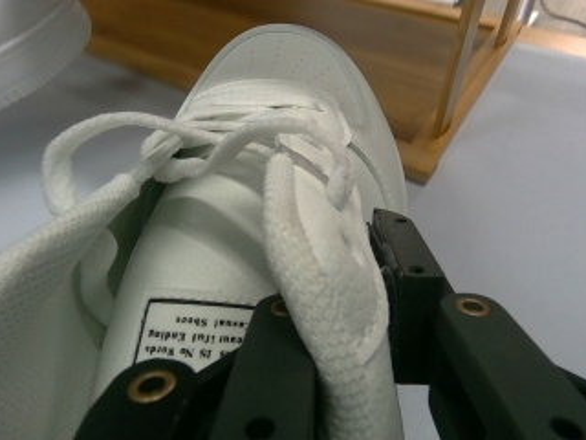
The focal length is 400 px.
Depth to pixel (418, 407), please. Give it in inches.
about 6.6 in
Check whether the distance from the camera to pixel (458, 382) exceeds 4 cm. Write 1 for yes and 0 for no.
1
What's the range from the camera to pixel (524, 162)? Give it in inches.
about 9.9 in
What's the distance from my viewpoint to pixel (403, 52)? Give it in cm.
about 33.9 cm
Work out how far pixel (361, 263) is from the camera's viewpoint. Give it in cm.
about 8.0 cm
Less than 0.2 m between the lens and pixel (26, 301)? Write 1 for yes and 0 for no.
1
